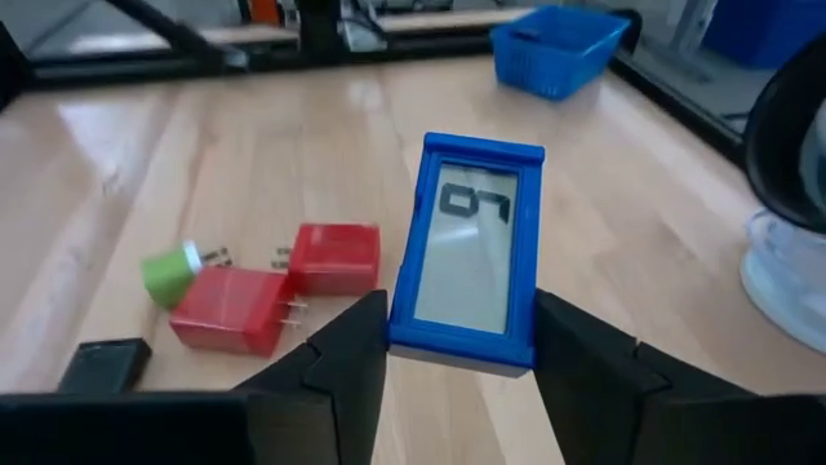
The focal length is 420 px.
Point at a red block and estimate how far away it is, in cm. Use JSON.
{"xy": [227, 317], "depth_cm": 23.7}
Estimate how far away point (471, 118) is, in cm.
45.0
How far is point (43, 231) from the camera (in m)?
0.32
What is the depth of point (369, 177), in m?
0.37
